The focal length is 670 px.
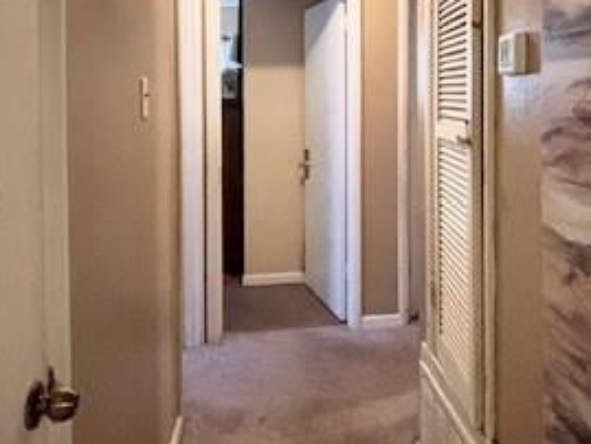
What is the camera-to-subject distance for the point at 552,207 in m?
1.24

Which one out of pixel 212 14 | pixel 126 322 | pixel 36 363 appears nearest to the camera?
pixel 36 363

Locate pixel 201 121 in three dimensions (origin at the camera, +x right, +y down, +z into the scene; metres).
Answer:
(-0.48, -0.54, 3.52)

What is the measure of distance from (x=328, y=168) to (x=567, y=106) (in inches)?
117

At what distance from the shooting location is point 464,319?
1.93m

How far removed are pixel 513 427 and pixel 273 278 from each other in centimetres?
339

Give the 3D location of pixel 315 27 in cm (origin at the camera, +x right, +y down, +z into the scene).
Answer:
(13, -126, 419)

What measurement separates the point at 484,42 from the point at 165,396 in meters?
1.66

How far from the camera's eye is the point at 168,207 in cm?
259

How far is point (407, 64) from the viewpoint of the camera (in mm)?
3614

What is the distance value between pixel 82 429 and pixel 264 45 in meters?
3.69

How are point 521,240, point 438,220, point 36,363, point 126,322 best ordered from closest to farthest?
point 36,363
point 521,240
point 126,322
point 438,220

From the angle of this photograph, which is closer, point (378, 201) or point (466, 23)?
point (466, 23)

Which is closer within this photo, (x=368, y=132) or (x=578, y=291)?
(x=578, y=291)

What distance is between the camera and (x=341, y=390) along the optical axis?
3.16m

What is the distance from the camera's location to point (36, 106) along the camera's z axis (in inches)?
39.8

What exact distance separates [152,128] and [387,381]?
5.59 ft

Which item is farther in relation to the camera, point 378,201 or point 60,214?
point 378,201

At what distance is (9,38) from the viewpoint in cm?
90

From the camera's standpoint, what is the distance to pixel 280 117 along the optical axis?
15.6ft

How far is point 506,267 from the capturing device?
1606 mm

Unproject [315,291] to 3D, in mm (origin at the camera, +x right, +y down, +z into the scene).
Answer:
(156, 437, 4645)

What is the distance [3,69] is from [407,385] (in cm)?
262
